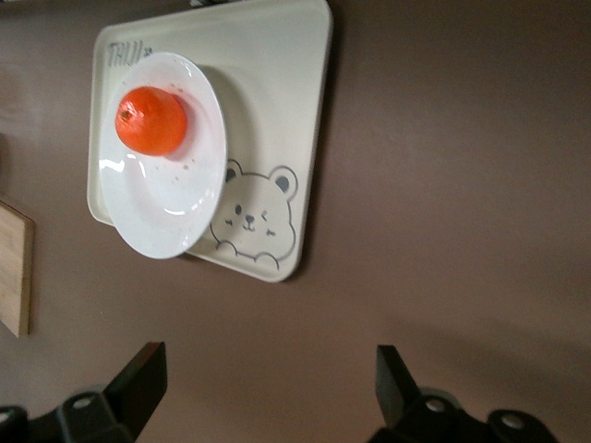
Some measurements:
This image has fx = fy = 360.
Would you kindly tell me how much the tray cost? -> I'm sorry, but I can't tell the tray's price from a photo.
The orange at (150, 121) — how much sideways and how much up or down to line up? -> The move is 14.3 cm left and 14.1 cm up.
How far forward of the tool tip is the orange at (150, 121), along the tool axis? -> Roughly 23.0 cm ahead of the tips.
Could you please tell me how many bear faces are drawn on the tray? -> Just one.
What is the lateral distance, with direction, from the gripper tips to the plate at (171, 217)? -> My estimate is 14.2 cm left.
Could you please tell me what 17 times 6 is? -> It is 102.
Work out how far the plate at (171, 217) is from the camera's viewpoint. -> Depth: 44.0 cm.
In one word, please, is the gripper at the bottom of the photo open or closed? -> Open
